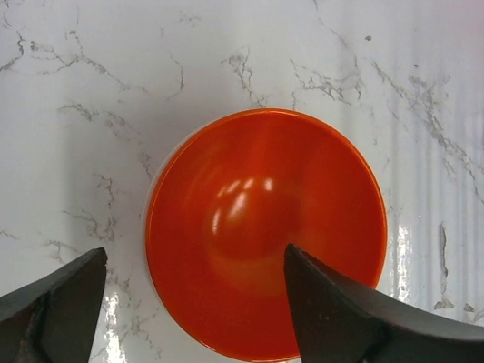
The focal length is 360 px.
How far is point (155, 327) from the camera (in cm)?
21.9
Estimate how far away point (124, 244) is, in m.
0.216
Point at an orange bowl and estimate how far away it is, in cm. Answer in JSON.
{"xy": [267, 178], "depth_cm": 19.4}
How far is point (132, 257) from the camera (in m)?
0.217
